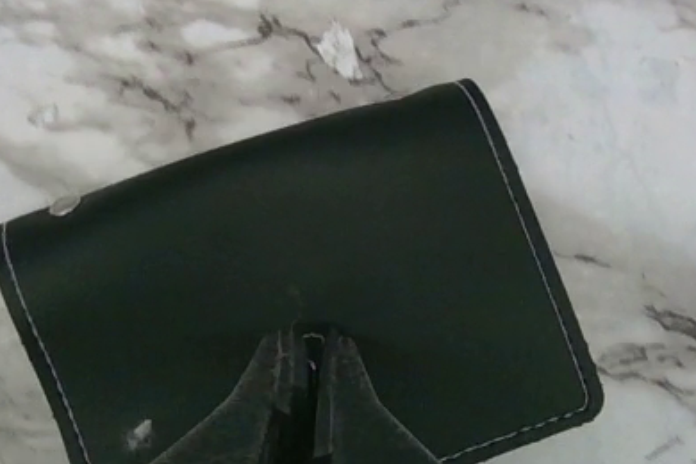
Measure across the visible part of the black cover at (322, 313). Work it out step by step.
Actual size ≈ 10.6 cm
Edges: (53, 403), (544, 240)
Apparent size = sqrt((544 - 53)^2 + (403 - 240)^2) = 517 px
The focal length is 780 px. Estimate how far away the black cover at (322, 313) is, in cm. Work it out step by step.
Depth = focal length * actual size / apparent size = 780 * 10.6 / 517 = 16.0 cm
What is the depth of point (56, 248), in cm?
15.6
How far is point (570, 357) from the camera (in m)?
0.162
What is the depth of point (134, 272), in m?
0.156
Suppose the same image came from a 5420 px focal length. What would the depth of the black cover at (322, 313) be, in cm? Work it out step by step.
Depth = focal length * actual size / apparent size = 5420 * 10.6 / 517 = 111.1 cm
